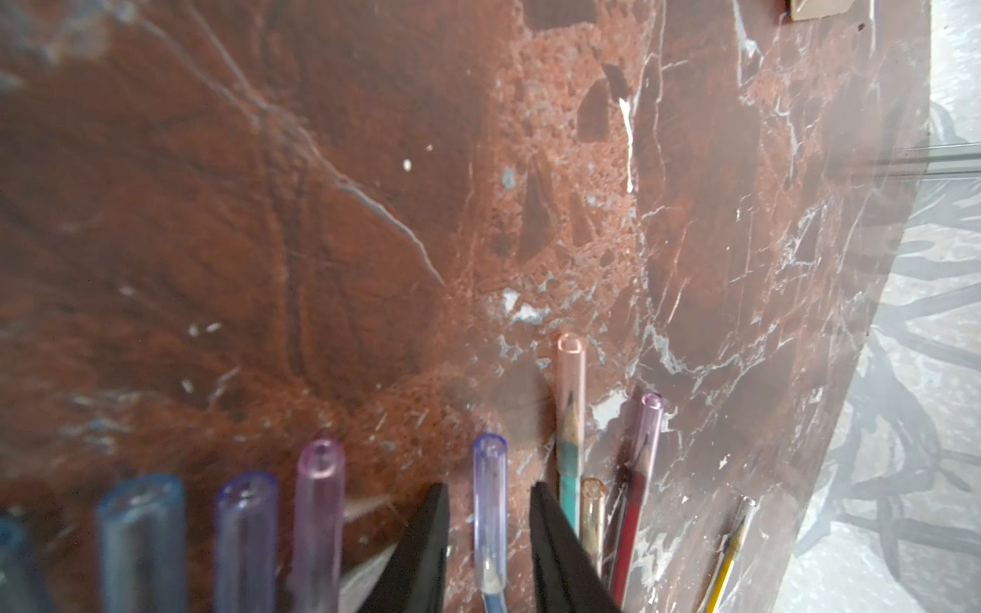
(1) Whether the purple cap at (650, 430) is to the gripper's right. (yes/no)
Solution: Yes.
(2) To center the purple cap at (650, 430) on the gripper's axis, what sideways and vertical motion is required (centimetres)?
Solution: Move the gripper 6.9 cm to the right and 2.2 cm down.
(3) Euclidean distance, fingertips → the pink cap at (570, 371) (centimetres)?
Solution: About 4.4 cm from the pink cap at (570, 371).
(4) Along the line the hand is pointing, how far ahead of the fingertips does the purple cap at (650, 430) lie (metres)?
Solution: 0.045 m ahead.
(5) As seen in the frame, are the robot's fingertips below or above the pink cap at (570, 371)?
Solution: The robot's fingertips appear below the pink cap at (570, 371) in the frame.
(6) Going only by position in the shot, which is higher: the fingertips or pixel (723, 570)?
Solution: The fingertips are higher in the shot.
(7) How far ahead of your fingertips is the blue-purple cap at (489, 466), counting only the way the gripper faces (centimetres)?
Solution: Still 0.8 cm.
